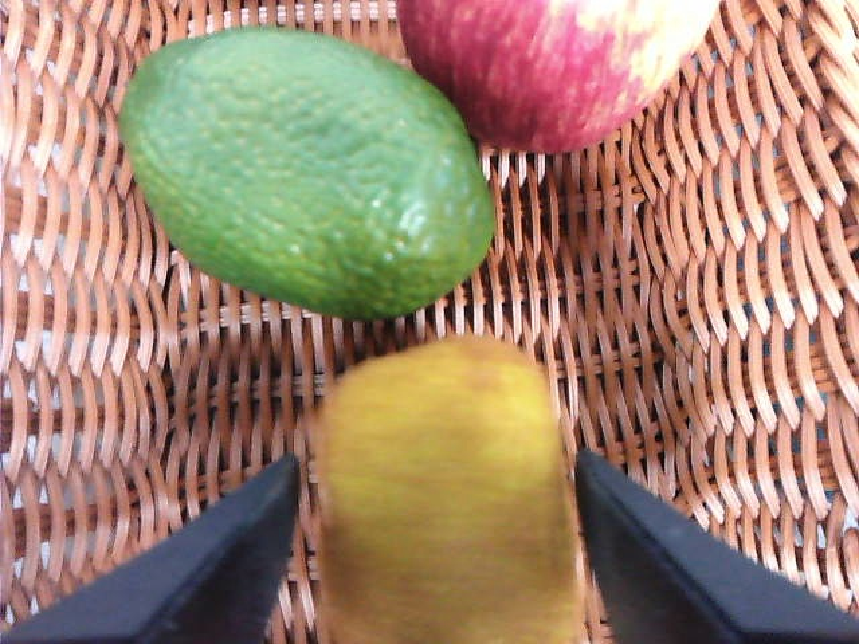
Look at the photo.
(1) If the items were numbered upward starting from the bottom of the picture, which of the green fruit at (302, 167) or the red-yellow apple at (550, 61) gets the larger number?
Solution: The red-yellow apple.
(2) Counting pixel columns from the left edge, does the green fruit at (302, 167) sit in a lower-numbered column than the golden fruit at (443, 490)?
Solution: Yes.
(3) Is the list [the green fruit at (302, 167), the red-yellow apple at (550, 61)] already sorted by image x from largest to smallest, with x growing rightward?
Solution: No.
